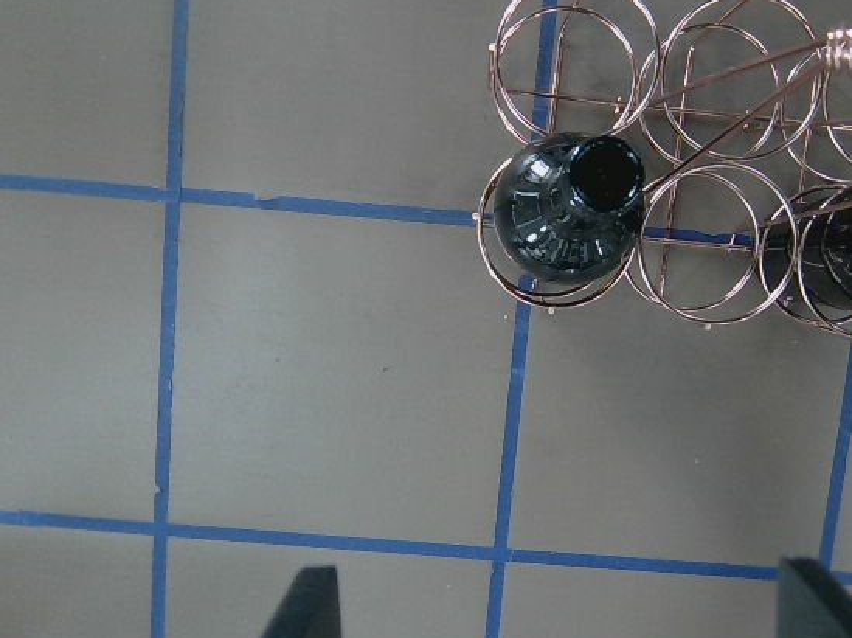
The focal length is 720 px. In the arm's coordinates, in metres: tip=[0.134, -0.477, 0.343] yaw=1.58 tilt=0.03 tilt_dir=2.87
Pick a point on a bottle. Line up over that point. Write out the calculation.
Bottle: pixel (567, 194)
Going straight down, the gripper lands at: (515, 362)
Offset right in the image ≈ 0.013 m
Offset up in the image ≈ 0.093 m
Image right, in the arm's axes = (cos(yaw), sin(yaw)) = (cos(1.58), sin(1.58)) = (-0.009, 1.000)
Image up, in the arm's axes = (-sin(yaw), cos(yaw)) = (-1.000, -0.009)
Move = offset right × image right + offset up × image up = 0.013 × (-0.009, 1.000) + 0.093 × (-1.000, -0.009) = (-0.093, 0.012) m
Goal = tip + move = (0.134, -0.477) + (-0.093, 0.012) = (0.041, -0.465) m
Length of the move = √((-0.093)² + 0.012²) = 0.094 m
Lined up already (within 0.02 m)? 0.094 ≥ 0.02, so no
